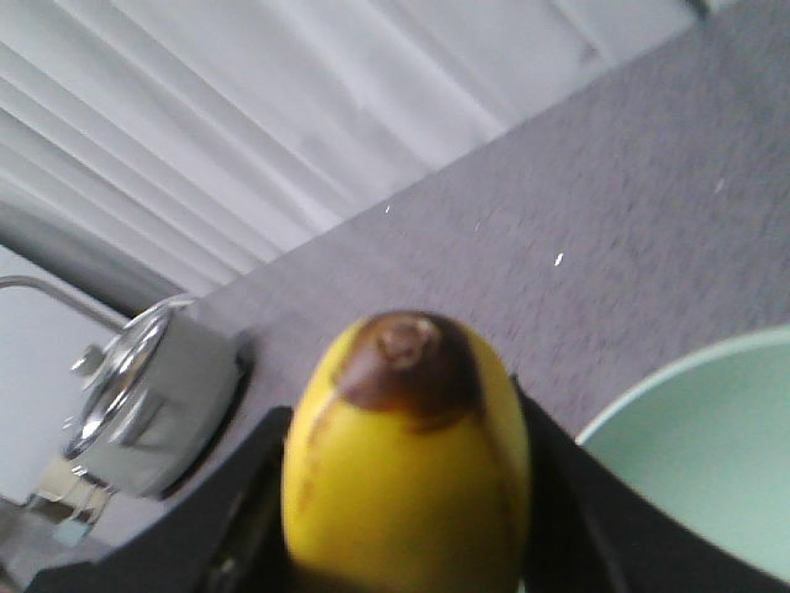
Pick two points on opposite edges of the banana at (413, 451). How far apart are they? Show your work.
Actual span ≈ 3.4 cm
Edge pixels: (284, 451), (528, 451)
Span in pixels = 528 - 284 = 244 px
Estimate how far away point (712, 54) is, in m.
0.496
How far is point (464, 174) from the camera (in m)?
0.721
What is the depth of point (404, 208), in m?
0.804
